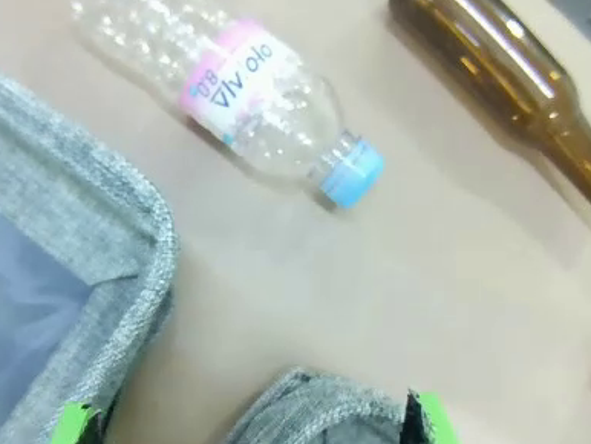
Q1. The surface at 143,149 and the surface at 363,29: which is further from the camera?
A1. surface at 363,29

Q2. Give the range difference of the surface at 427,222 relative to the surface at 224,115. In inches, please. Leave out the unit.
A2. 1.8

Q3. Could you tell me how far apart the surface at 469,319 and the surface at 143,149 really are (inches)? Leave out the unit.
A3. 7.8

